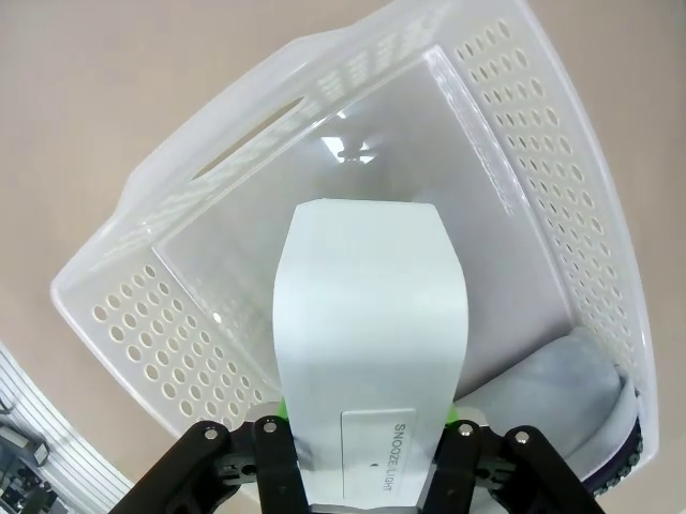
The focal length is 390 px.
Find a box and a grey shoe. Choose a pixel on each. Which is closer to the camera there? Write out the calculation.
Box: at (371, 320), depth ~ 9.2 cm
Grey shoe: at (579, 396), depth ~ 18.1 cm
Comparison: 9.2 < 18.1
Closer to the camera: box
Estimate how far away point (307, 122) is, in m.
0.180
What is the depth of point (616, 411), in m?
0.157
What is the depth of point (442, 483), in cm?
9.1
